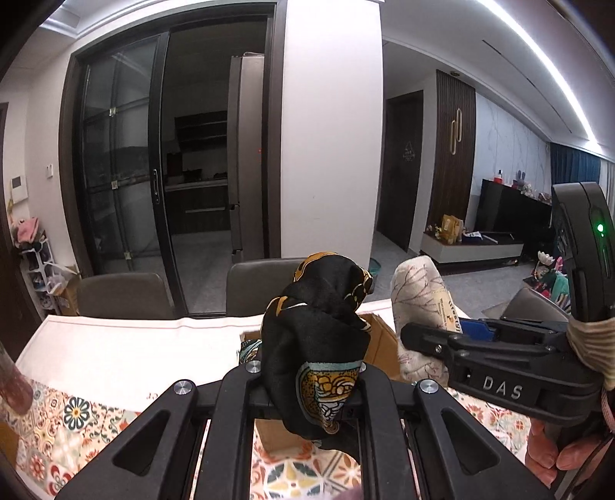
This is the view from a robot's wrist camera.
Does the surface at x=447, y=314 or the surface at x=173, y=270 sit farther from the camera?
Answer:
The surface at x=173, y=270 is further.
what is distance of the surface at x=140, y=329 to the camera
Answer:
Looks like 20.4in.
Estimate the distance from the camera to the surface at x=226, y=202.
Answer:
Somewhere near 121.1in.
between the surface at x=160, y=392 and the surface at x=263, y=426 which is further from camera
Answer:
The surface at x=160, y=392 is deeper.
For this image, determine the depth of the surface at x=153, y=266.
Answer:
56.5in from the camera.
